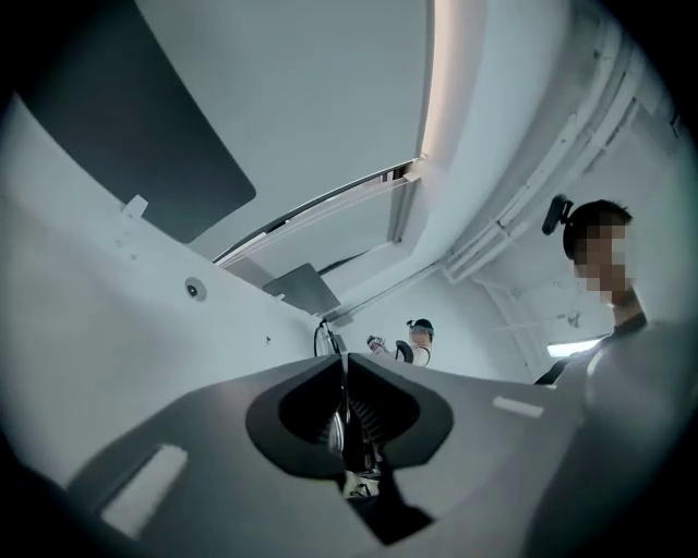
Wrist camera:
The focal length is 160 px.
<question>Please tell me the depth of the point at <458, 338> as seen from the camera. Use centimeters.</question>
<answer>~224.7 cm.</answer>
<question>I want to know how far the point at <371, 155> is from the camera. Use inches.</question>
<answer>~22.8 in.</answer>
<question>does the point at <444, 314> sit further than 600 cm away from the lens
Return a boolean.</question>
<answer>False</answer>
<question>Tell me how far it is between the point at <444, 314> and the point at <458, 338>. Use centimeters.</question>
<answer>~45.9 cm.</answer>
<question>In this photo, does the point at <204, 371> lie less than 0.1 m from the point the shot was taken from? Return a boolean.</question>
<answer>False</answer>
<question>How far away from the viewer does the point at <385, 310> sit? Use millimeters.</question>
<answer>~2594 mm.</answer>
